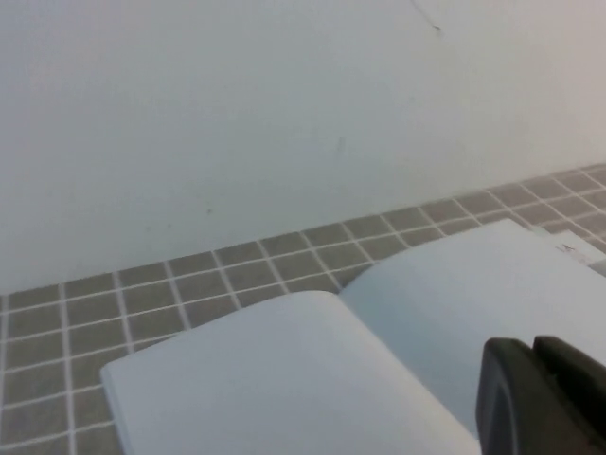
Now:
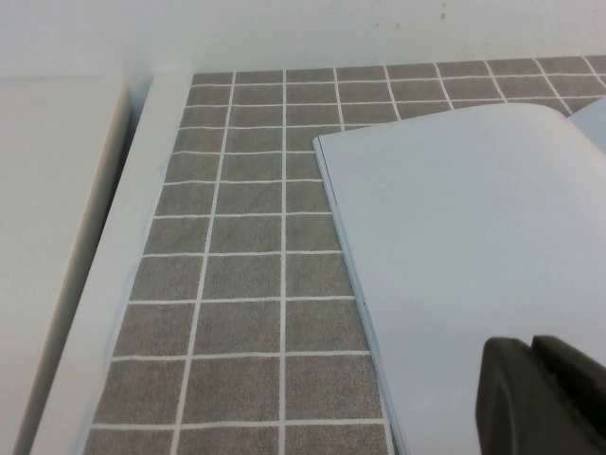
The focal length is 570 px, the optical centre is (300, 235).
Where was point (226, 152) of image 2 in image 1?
[4, 405]
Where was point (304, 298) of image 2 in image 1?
out of view
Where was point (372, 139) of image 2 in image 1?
[162, 356]
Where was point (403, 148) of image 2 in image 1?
[194, 361]
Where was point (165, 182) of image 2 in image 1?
out of view
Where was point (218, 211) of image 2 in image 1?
out of view
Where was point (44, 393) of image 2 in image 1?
out of view
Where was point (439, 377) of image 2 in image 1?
out of view
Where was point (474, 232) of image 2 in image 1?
out of view
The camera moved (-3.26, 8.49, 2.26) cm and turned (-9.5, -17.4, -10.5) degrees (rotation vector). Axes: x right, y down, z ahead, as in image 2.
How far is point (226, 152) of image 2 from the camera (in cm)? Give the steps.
Same point in image 1: (4, 405)
Lens distortion: small
With the camera's turn undone = (4, 405) rotated by (9.5, 17.4, 10.5) degrees = (189, 260)
Disparity in y = 260 − 152 = 108 px
Pixels from centre = 260 − 235 = 25 px
Depth = (focal length × move down − pixels from centre × move ahead) ÷ disparity = (570 × 8.49 − 25 × 2.26) ÷ 108 = (4839.3 − 56.5) ÷ 108 = 4782.8 ÷ 108 = 44.3 cm
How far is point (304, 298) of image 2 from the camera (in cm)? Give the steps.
Same point in image 1: out of view, so can't triangulate
Estimated depth ≈ 32.2 cm
